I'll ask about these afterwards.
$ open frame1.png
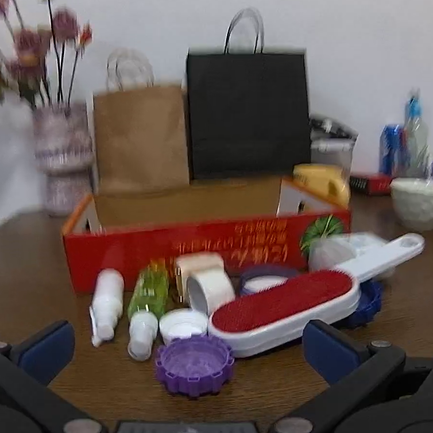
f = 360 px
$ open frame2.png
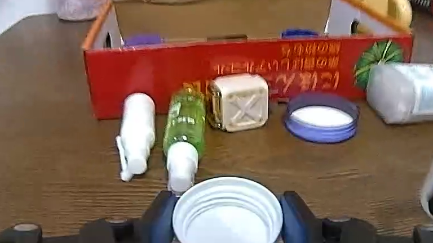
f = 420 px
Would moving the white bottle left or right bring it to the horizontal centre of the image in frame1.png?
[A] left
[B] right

B

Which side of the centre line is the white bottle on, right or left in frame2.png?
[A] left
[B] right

A

